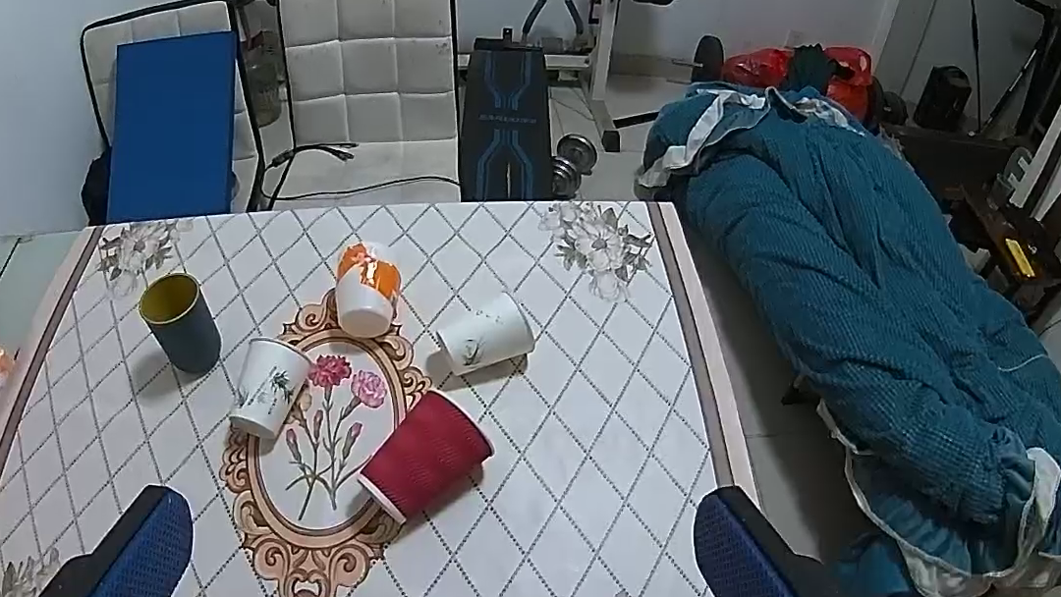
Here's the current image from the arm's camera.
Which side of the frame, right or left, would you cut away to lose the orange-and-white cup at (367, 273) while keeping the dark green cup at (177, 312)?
right
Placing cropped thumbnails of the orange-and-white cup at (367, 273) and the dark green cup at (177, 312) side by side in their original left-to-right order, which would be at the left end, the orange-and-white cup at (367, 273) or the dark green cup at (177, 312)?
the dark green cup
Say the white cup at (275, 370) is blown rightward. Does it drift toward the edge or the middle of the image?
the middle
